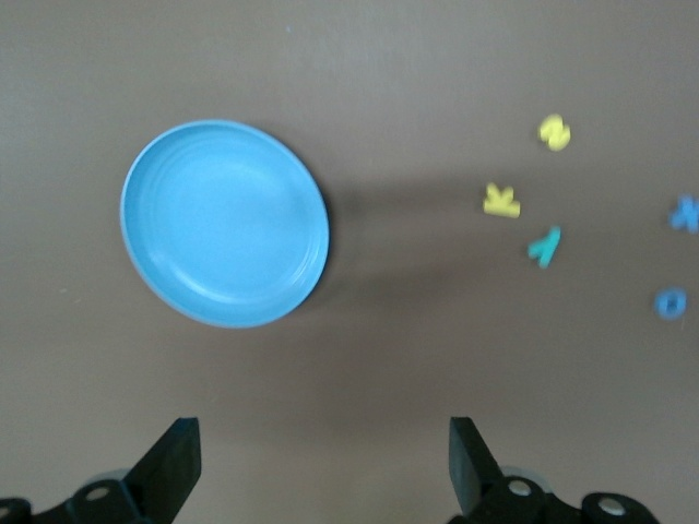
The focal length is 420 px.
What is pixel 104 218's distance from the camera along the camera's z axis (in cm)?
42.4

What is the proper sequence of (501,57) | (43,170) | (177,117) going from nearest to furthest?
(501,57) → (177,117) → (43,170)

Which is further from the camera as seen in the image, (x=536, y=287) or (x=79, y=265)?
(x=79, y=265)

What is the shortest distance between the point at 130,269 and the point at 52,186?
4.24 inches

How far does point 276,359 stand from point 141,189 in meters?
0.220

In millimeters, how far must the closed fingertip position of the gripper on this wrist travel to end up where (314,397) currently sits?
326

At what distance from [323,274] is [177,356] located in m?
0.196

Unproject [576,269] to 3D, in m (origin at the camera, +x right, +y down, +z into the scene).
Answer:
(0.216, 0.002, 0.407)

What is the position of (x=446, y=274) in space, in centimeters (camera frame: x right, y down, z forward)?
(9.2, 0.8, 41.8)

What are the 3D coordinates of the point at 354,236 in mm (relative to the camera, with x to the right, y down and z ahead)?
(1, -29, 411)

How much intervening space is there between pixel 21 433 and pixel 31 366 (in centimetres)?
10.7

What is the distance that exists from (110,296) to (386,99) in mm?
350

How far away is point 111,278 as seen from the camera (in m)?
0.446

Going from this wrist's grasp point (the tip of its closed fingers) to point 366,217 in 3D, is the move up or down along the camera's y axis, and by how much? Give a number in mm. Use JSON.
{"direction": "up", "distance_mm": 109}

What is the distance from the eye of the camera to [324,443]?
0.497 m

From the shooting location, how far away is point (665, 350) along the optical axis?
429 mm

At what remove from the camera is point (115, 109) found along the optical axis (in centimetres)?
38.7

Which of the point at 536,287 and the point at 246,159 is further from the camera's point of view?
the point at 536,287

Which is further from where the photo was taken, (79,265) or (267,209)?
(79,265)

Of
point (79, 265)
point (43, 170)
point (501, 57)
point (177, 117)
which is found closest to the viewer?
point (501, 57)

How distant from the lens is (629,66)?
0.347 m

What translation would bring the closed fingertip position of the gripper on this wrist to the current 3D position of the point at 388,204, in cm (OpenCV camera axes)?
(4.4, -12.1, 23.5)

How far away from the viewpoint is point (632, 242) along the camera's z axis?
395 millimetres

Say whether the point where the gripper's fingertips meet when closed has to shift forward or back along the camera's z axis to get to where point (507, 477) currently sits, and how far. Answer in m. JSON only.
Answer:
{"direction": "back", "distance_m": 0.052}

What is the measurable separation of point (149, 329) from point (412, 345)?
0.287m

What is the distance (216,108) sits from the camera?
381 millimetres

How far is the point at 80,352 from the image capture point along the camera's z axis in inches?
18.87
